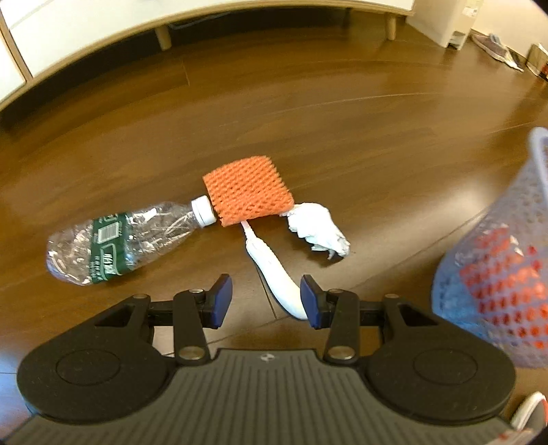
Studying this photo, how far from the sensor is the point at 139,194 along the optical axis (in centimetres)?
31.8

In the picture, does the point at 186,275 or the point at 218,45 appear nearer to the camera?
the point at 186,275

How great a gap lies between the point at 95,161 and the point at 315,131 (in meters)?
0.36

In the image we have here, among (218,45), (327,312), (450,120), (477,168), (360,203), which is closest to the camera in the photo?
(327,312)

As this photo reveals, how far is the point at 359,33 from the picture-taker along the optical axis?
1.912 ft

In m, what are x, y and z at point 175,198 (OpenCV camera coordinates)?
(-0.118, -0.025, 0.316)

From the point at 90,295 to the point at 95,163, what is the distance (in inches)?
8.54

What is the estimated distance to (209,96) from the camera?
1.341ft

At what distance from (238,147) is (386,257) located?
24.9 cm

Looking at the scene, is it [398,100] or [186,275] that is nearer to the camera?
[186,275]

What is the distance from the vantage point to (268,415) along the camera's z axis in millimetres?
41

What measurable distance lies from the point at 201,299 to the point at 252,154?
279mm

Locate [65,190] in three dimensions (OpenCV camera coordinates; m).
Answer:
(-0.327, -0.044, 0.321)

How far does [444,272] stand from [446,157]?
23.6 cm

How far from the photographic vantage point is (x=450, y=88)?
486 mm

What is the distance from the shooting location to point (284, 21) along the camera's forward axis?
58.9 centimetres

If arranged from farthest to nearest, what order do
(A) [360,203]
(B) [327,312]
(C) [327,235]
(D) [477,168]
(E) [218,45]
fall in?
(E) [218,45], (D) [477,168], (A) [360,203], (C) [327,235], (B) [327,312]

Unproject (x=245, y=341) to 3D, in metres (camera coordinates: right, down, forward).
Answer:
(-0.022, 0.128, 0.243)

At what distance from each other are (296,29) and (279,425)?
76.8 cm

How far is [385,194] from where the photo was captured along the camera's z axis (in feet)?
1.07

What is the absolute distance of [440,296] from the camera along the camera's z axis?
0.778ft

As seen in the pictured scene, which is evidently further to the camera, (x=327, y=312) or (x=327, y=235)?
(x=327, y=235)

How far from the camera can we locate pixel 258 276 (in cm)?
27.4
